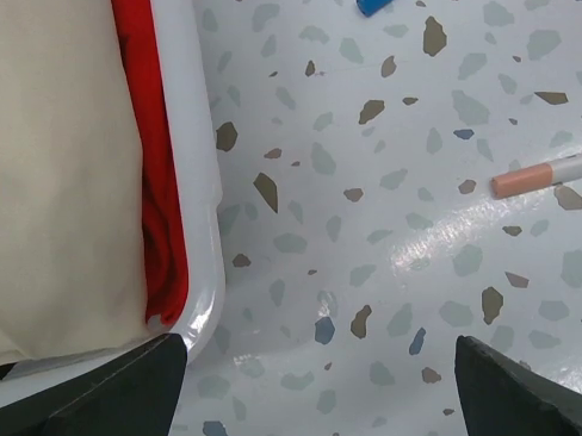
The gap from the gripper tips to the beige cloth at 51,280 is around 10.5 cm.
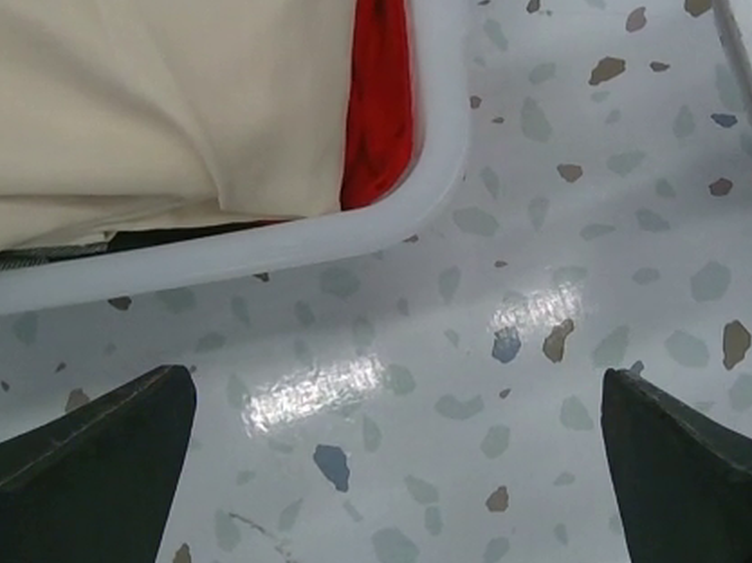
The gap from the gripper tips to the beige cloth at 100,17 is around 12.6 cm.
